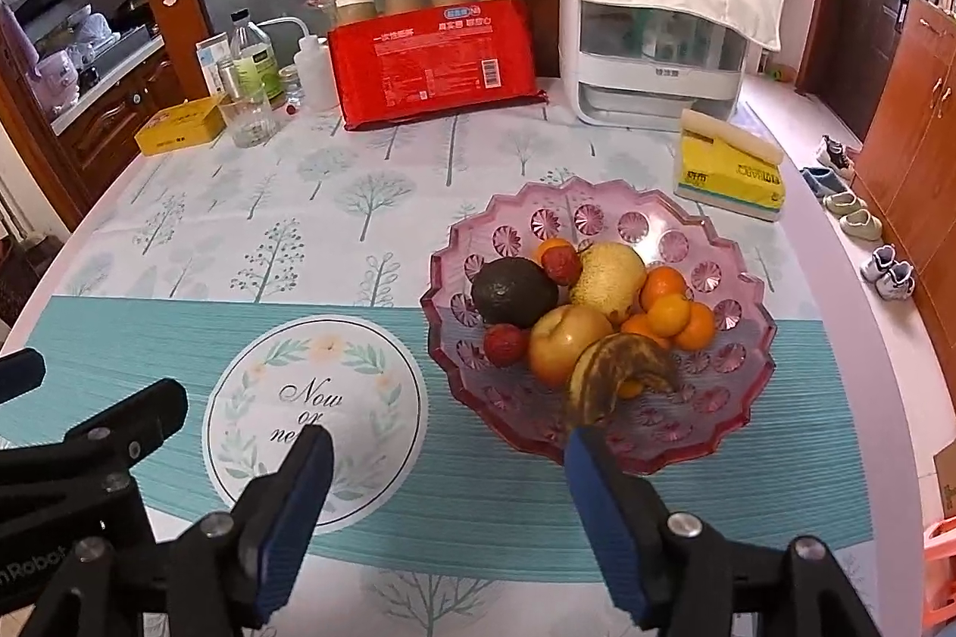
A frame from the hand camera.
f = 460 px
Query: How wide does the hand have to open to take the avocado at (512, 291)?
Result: 67mm
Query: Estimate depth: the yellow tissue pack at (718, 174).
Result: 442mm
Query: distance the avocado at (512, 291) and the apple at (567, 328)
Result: 51mm
